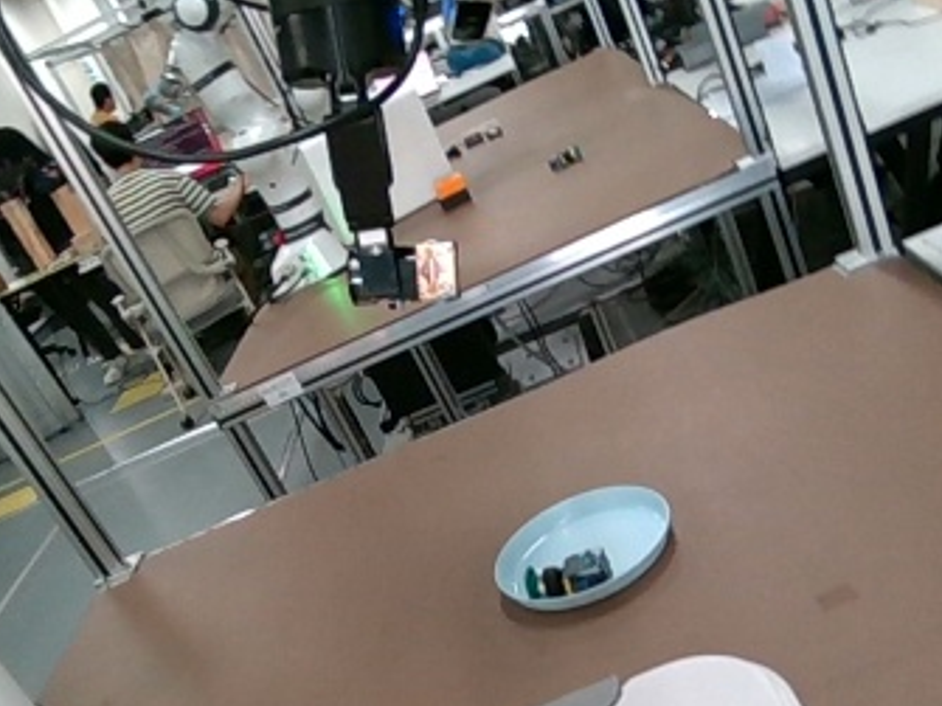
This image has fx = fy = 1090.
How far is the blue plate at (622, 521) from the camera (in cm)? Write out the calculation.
True span ~ 18.3 cm
Edges: (502, 590), (668, 507)
Apparent span = sqrt((668 - 502)**2 + (590 - 507)**2) = 186 px
Depth = focal length * true span / apparent span = 1090 * 18.3 / 186 = 107.2 cm
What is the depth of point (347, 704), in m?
1.038
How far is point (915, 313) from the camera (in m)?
1.235
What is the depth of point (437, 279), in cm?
71.2
